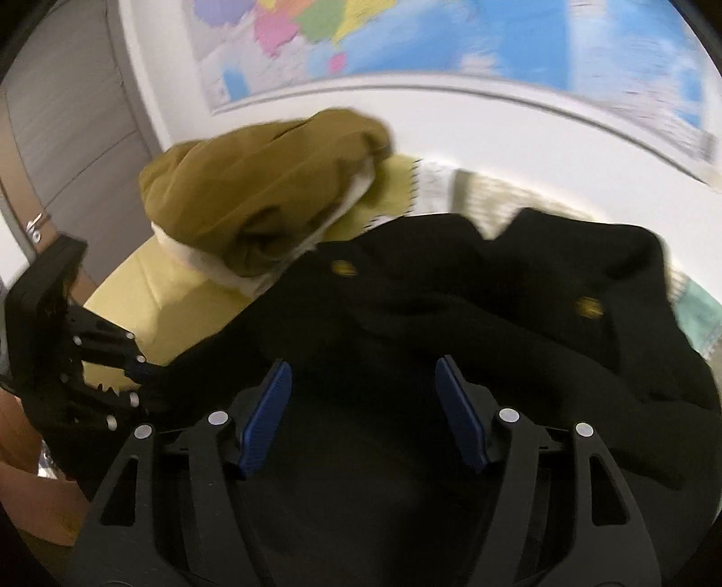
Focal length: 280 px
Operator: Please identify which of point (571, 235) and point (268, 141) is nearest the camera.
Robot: Point (571, 235).
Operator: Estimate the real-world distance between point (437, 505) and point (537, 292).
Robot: 0.145 m.
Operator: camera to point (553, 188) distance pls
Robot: 0.217 m.
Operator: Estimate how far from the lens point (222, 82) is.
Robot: 0.447 m.
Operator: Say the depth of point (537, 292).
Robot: 0.161 m.
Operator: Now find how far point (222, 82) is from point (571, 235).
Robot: 0.710 m.
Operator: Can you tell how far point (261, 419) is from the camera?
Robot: 0.077 m.
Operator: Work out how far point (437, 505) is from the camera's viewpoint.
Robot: 0.108 m.
